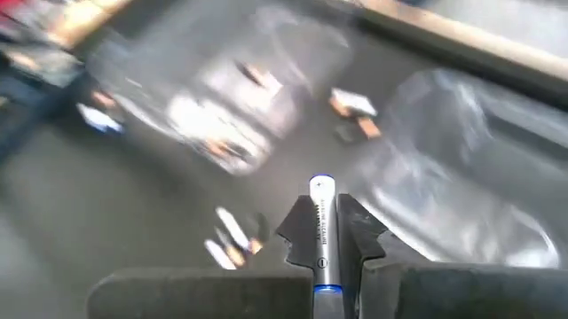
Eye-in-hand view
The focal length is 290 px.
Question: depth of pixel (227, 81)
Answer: 387 millimetres

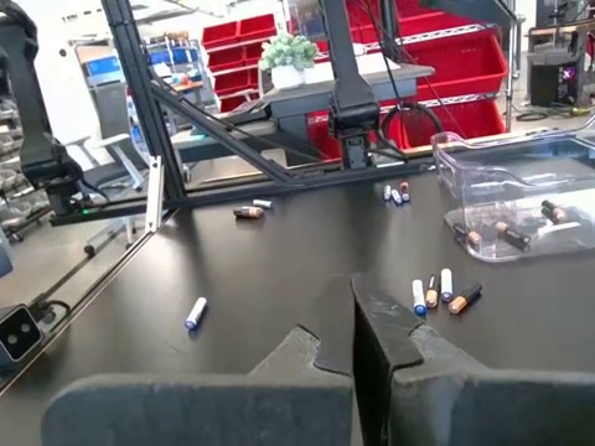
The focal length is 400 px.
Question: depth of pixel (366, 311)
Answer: 82 millimetres

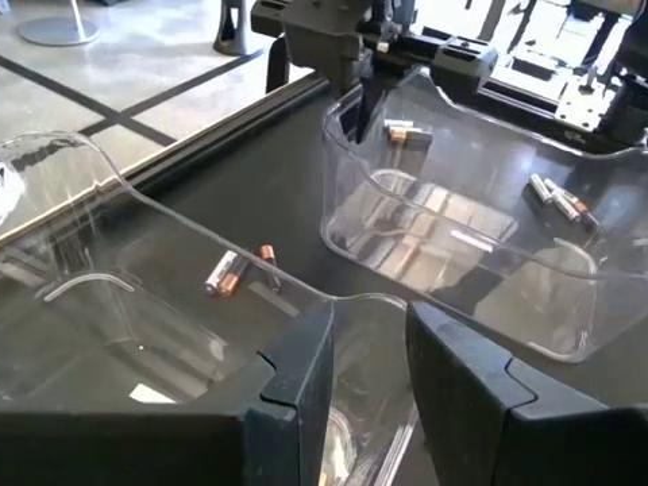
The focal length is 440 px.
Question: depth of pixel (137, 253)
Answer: 347 millimetres

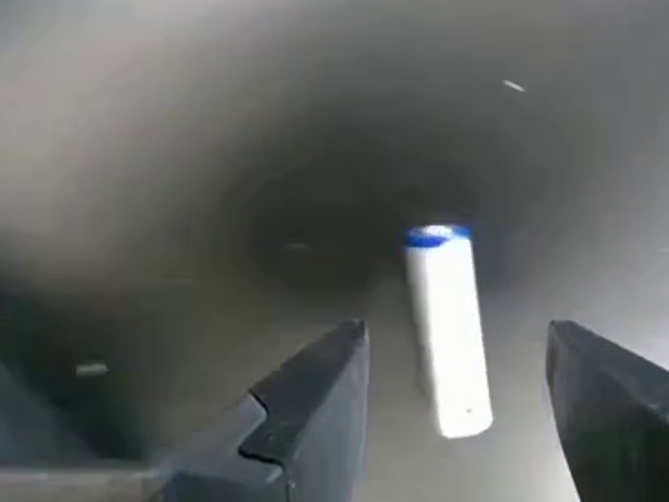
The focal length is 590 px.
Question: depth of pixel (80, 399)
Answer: 132 millimetres

